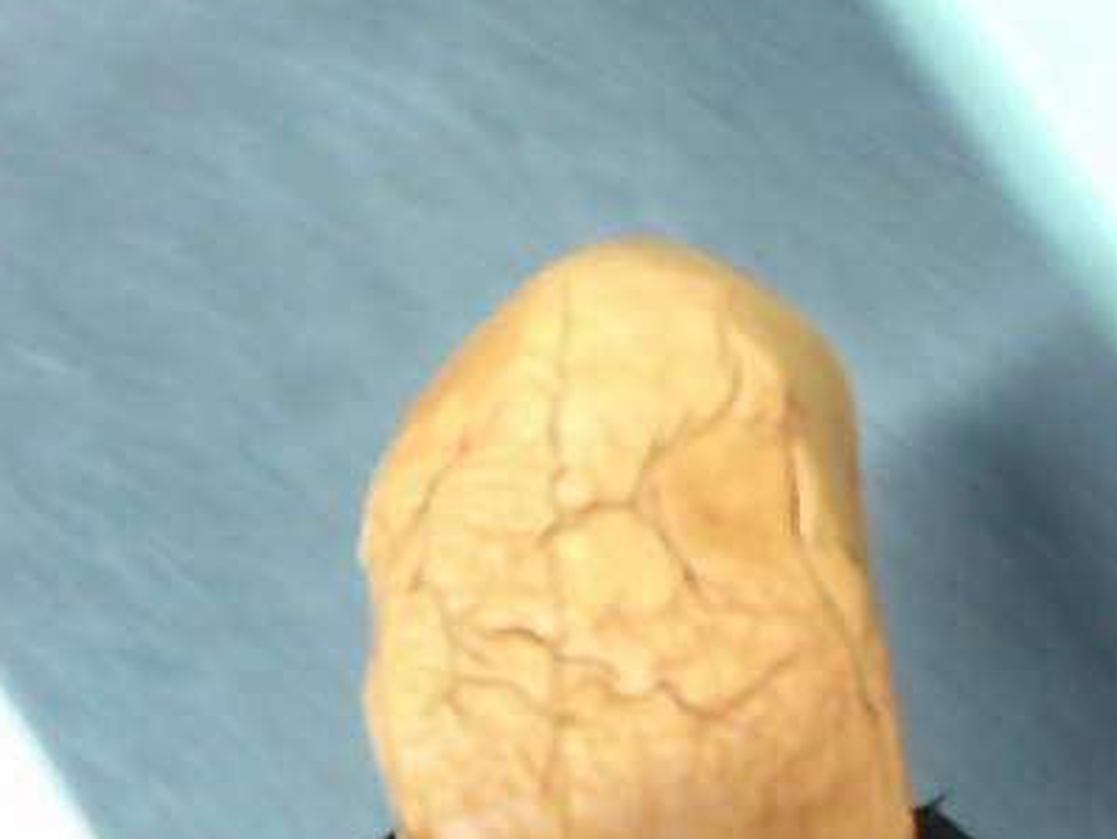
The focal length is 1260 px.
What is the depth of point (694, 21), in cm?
25.1
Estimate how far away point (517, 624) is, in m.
0.103
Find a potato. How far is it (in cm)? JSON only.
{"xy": [638, 730], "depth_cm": 9.9}
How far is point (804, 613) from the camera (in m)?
0.105
